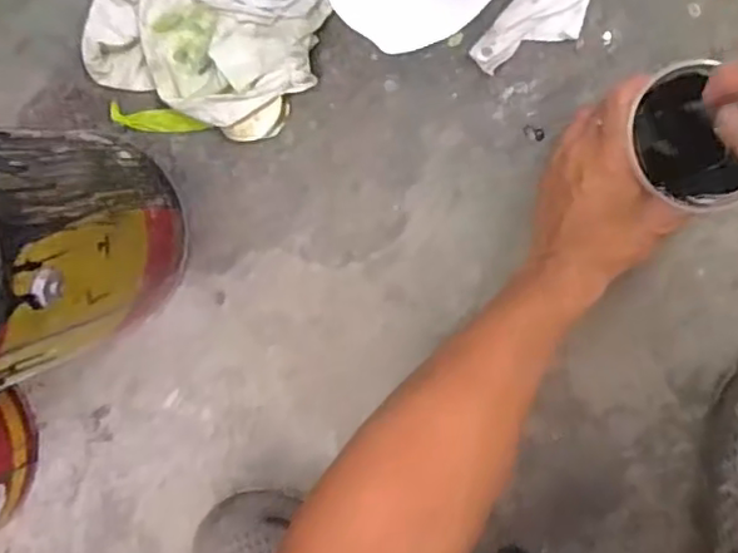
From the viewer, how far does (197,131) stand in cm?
56.3

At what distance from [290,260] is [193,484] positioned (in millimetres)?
194

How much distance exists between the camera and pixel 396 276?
1.849 feet

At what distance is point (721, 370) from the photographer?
1.722ft

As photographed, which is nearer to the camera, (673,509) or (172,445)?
(673,509)

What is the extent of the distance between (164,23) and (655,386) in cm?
45.1

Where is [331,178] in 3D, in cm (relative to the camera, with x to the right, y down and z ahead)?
(-2.6, -7.6, 55.5)

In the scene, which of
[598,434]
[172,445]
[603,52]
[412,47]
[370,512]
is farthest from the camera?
[172,445]

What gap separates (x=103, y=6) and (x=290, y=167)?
0.580ft

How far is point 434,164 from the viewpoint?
21.24 inches

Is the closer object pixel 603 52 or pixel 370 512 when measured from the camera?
pixel 370 512

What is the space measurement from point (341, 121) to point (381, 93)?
0.04 meters

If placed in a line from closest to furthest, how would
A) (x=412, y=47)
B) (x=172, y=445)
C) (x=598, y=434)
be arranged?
1. (x=412, y=47)
2. (x=598, y=434)
3. (x=172, y=445)

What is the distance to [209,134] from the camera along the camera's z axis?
56.4cm

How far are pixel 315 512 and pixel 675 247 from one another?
33.5 cm

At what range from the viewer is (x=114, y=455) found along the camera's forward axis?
0.64m

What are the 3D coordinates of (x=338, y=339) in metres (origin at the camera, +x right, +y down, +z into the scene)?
(-0.019, 0.044, 0.583)

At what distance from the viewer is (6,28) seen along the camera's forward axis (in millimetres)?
594

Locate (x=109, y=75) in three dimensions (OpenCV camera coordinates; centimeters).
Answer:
(-19.4, -15.5, 57.0)

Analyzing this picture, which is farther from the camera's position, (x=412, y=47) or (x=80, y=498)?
(x=80, y=498)

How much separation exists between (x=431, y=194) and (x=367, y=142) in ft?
0.20

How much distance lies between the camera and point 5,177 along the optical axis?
16.23 inches

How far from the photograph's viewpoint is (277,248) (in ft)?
1.88
